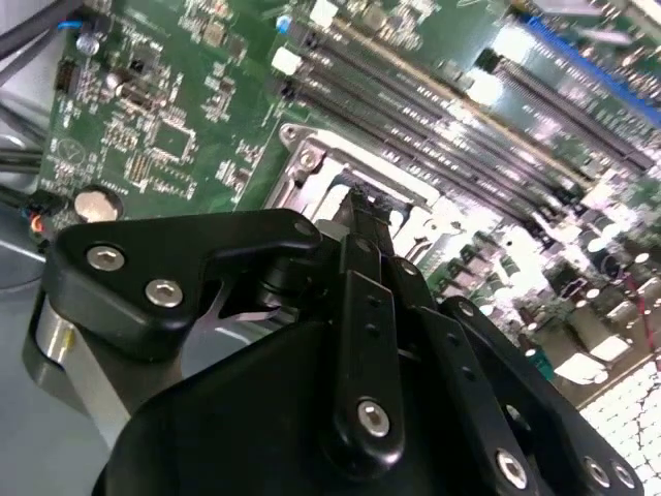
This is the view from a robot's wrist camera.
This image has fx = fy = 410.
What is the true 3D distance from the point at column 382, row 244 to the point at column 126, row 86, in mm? About 118 millimetres.
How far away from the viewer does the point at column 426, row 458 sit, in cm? 6.9 centimetres from the camera.
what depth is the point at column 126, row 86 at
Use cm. About 16.0 centimetres.
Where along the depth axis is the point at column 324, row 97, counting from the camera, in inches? Approximately 6.8 inches.
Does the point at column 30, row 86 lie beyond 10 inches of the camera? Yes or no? No
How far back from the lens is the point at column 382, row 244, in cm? 13.5 centimetres from the camera.
